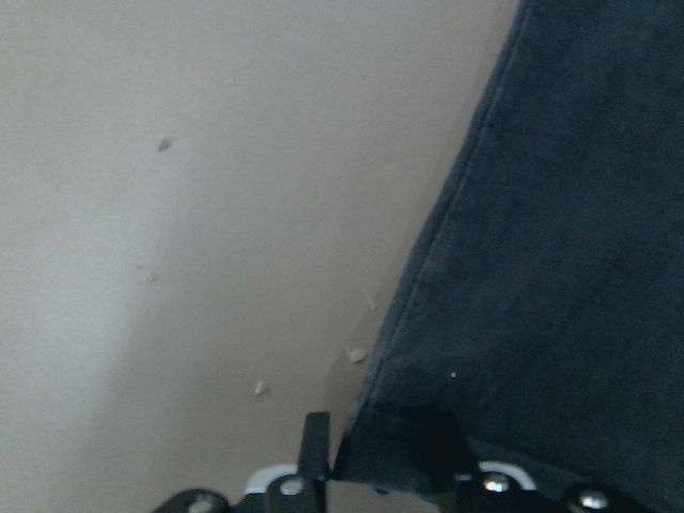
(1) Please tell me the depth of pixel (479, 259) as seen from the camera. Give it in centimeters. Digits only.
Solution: 17.8
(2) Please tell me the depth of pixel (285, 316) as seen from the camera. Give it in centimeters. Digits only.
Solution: 17.7
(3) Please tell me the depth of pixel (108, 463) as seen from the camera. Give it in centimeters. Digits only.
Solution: 16.7
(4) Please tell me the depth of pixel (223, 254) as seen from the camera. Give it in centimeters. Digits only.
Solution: 17.7
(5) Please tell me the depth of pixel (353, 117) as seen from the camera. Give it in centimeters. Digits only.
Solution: 18.8
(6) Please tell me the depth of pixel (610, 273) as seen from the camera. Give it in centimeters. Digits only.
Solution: 18.2
